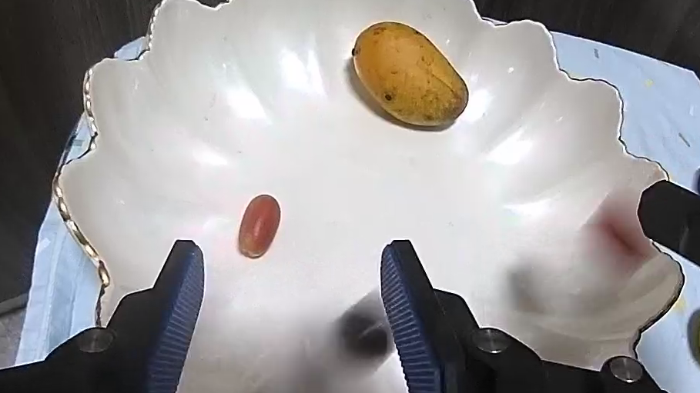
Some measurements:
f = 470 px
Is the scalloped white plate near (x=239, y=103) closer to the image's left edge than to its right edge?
yes
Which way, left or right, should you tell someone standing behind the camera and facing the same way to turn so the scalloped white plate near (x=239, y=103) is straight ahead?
left
